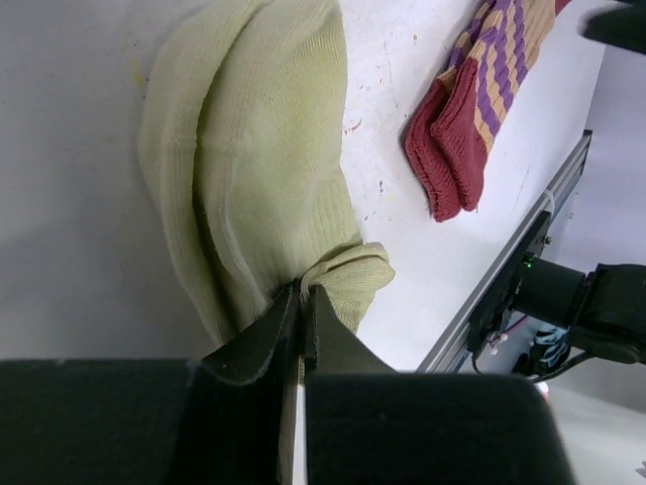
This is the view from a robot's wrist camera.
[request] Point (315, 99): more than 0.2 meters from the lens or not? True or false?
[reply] False.
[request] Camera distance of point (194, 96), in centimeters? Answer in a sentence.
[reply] Point (194, 96) appears at a camera distance of 9.3 centimeters.
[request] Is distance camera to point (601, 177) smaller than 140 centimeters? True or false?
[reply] True.
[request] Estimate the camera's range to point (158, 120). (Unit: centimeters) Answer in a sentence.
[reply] The distance between the lens and point (158, 120) is 9.1 centimeters.
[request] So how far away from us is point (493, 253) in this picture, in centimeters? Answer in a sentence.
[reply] Point (493, 253) sits 36.8 centimeters from the camera.
